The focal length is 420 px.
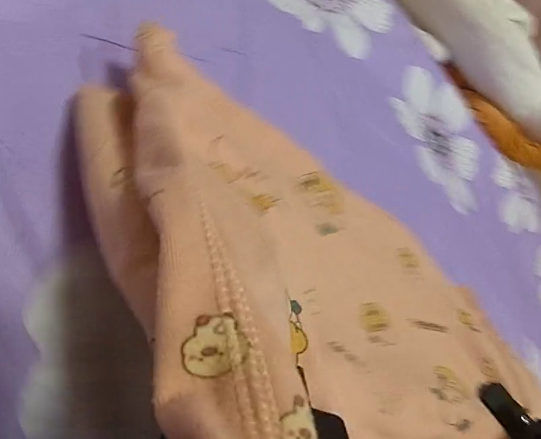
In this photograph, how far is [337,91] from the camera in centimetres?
40.0

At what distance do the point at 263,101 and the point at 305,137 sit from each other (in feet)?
0.135

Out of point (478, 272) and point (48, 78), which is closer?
point (48, 78)

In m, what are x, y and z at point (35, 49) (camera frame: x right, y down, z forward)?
(-0.109, -0.085, 0.162)

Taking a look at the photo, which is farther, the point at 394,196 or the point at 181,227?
the point at 394,196

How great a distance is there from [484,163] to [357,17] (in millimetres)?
355

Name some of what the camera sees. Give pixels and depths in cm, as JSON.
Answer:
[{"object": "small orange garment", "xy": [327, 267], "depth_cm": 22.3}]

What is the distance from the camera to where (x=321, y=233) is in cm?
23.7

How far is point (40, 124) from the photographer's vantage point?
0.148 metres

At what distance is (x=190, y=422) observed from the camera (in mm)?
72

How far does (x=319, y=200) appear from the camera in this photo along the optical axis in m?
0.257

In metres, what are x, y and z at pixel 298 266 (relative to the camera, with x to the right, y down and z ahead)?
(0.014, 0.023, 0.204)

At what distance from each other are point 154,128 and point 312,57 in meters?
0.302

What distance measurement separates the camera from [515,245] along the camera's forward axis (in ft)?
2.348

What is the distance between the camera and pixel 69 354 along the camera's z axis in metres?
0.115

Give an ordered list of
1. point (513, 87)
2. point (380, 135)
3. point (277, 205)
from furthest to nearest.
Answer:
point (513, 87) → point (380, 135) → point (277, 205)

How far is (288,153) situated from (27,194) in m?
0.162

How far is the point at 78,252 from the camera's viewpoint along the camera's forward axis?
13.6cm
